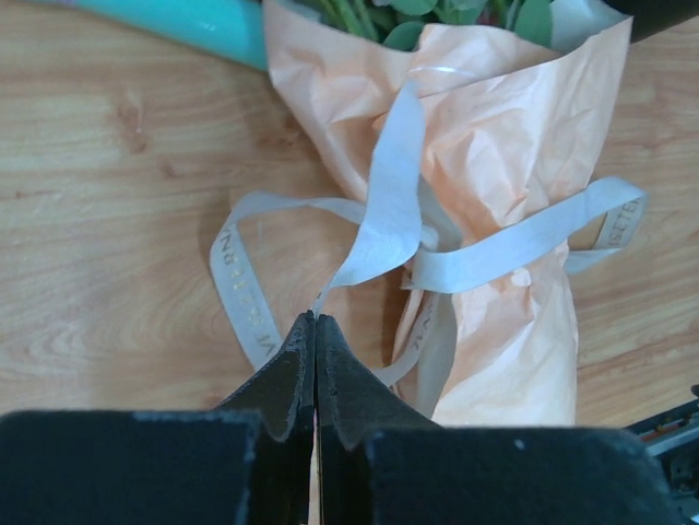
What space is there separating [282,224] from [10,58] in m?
0.166

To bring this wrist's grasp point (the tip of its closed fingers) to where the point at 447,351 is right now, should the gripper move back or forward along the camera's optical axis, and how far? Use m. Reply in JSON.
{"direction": "forward", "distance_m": 0.115}

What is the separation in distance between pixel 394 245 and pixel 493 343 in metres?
0.144

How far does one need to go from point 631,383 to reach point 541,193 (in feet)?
0.811

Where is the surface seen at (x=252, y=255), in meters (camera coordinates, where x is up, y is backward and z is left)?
(0.004, -0.287, 0.060)

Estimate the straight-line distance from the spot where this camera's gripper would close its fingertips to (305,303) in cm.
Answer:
15.6

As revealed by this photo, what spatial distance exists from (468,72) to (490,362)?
6.57 inches

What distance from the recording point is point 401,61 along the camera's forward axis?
23.3cm

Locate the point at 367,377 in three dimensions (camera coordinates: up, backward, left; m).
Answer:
(-0.023, -0.093, -0.003)

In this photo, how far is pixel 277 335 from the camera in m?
0.296

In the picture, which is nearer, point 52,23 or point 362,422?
point 362,422

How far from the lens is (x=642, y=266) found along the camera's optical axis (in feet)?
1.439

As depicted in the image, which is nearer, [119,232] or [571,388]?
[119,232]

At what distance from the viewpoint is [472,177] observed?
0.269m

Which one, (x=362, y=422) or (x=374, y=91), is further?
(x=374, y=91)

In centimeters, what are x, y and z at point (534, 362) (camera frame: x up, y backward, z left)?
(-6.2, -29.9, -11.4)

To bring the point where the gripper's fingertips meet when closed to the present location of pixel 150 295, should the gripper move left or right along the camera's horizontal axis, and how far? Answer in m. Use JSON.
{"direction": "left", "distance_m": 0.104}

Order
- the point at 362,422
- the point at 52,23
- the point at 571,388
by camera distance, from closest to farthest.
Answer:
1. the point at 362,422
2. the point at 52,23
3. the point at 571,388

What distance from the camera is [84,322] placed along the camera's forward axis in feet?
0.817

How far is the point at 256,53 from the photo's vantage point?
0.828 ft

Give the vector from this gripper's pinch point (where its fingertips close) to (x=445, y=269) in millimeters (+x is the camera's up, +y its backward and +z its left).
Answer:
(15, -98, -59)

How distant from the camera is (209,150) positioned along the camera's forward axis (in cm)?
27.2

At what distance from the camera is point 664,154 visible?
442 mm

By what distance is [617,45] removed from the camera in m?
0.325

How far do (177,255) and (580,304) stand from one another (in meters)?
0.327

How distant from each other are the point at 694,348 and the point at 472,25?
0.408 metres

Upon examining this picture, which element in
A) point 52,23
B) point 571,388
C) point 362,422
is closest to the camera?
point 362,422
